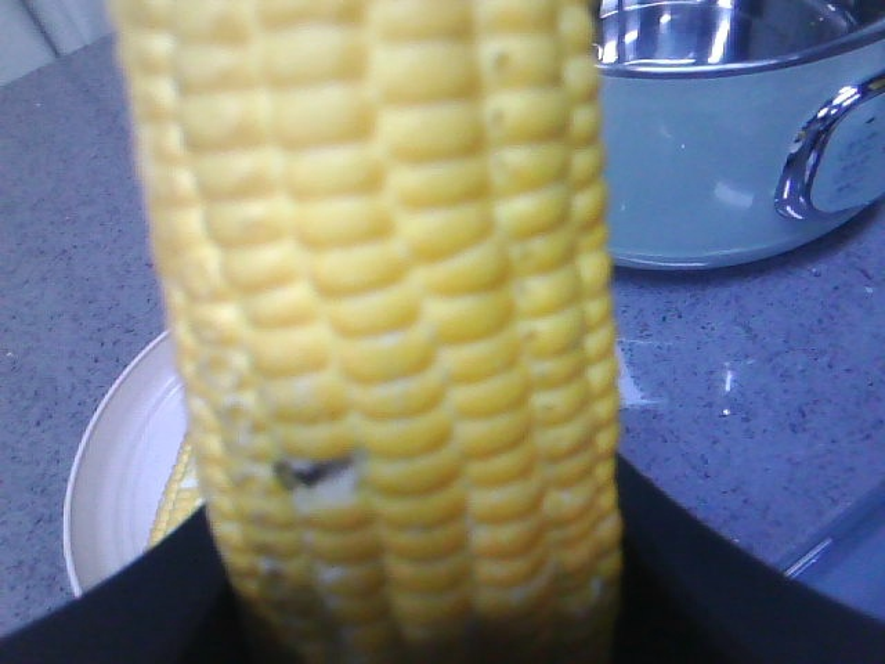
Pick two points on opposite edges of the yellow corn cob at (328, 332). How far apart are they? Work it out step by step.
Real size: about 4.7 cm
Endpoints: (176, 342), (611, 314)
Size in the image = sqrt((611 - 176)^2 + (342 - 314)^2) = 436 px
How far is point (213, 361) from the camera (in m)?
0.07
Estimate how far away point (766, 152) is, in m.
0.27
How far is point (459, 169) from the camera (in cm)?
6.4
